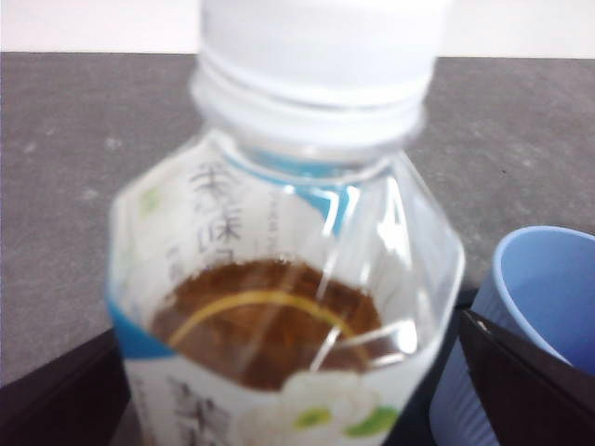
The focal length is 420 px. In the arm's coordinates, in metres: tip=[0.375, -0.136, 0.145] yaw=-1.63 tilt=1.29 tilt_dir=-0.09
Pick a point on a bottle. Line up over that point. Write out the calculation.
Bottle: pixel (289, 308)
Where the gripper would land: (301, 367)
Offset right in the picture ≈ -0.003 m
Offset up in the picture ≈ 0.036 m
Picture right, in the arm's axes = (cos(yaw), sin(yaw)) = (cos(-1.63), sin(-1.63)) = (-0.059, -0.998)
Picture up, in the arm's axes = (-sin(yaw), cos(yaw)) = (0.998, -0.059)
Move = offset right × picture right + offset up × picture up = -0.003 × (-0.059, -0.998) + 0.036 × (0.998, -0.059) = (0.036, 0.001) m
Target = tip + move = (0.375, -0.136) + (0.036, 0.001) = (0.411, -0.135) m
Distance to move = √(0.036² + 0.001²) = 0.036 m
Lined up before moving (within 0.02 m)? 0.036 ≥ 0.02, so no
